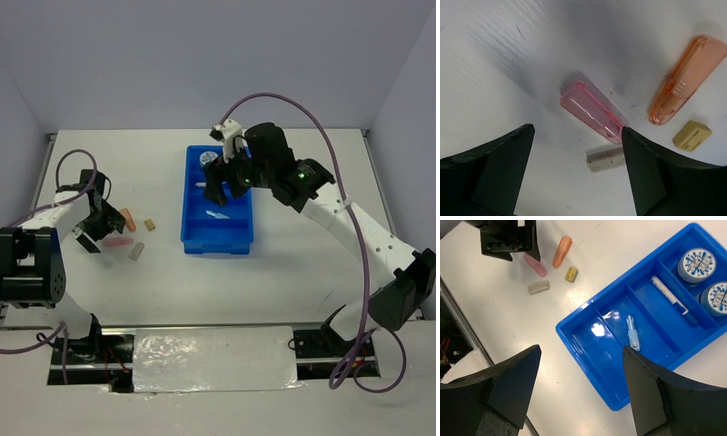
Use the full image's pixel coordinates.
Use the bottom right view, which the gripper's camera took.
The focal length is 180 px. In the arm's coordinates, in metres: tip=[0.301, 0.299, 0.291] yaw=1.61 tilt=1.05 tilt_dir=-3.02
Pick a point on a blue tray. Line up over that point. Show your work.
Blue tray: pixel (594, 348)
Going straight down, the gripper lands at: (601, 354)
Offset right in the image ~ -0.016 m
Offset up in the image ~ 0.014 m
Image right, in the arm's axes = (cos(yaw), sin(yaw)) = (cos(1.61), sin(1.61)) = (-0.039, 0.999)
Image up, in the arm's axes = (-sin(yaw), cos(yaw)) = (-0.999, -0.039)
Move = offset right * image right + offset up * image up = -0.016 * (-0.039, 0.999) + 0.014 * (-0.999, -0.039) = (-0.013, -0.017) m
Target = tip + move = (0.301, 0.299) + (-0.013, -0.017) = (0.288, 0.282) m
Distance to move = sqrt((-0.013)**2 + (-0.017)**2) = 0.021 m
Lined up to begin with (within 0.02 m)? 0.021 >= 0.02, so no
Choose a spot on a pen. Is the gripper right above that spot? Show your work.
Pen: pixel (671, 296)
Going straight down, the gripper lands at: (601, 354)
Offset right in the image ~ 0.156 m
Offset up in the image ~ 0.124 m
Image right, in the arm's axes = (cos(yaw), sin(yaw)) = (cos(1.61), sin(1.61)) = (-0.039, 0.999)
Image up, in the arm's axes = (-sin(yaw), cos(yaw)) = (-0.999, -0.039)
Move = offset right * image right + offset up * image up = 0.156 * (-0.039, 0.999) + 0.124 * (-0.999, -0.039) = (-0.130, 0.151) m
Target = tip + move = (0.301, 0.299) + (-0.130, 0.151) = (0.171, 0.450) m
Distance to move = sqrt((-0.130)**2 + 0.151**2) = 0.199 m
Lined up (within 0.02 m)? 0.199 >= 0.02, so no
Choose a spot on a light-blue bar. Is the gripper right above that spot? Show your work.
Light-blue bar: pixel (633, 333)
Going straight down, the gripper lands at: (601, 354)
Offset right in the image ~ 0.070 m
Offset up in the image ~ 0.044 m
Image right, in the arm's axes = (cos(yaw), sin(yaw)) = (cos(1.61), sin(1.61)) = (-0.039, 0.999)
Image up, in the arm's axes = (-sin(yaw), cos(yaw)) = (-0.999, -0.039)
Move = offset right * image right + offset up * image up = 0.070 * (-0.039, 0.999) + 0.044 * (-0.999, -0.039) = (-0.047, 0.068) m
Target = tip + move = (0.301, 0.299) + (-0.047, 0.068) = (0.254, 0.367) m
Distance to move = sqrt((-0.047)**2 + 0.068**2) = 0.083 m
Lined up (within 0.02 m)? 0.083 >= 0.02, so no
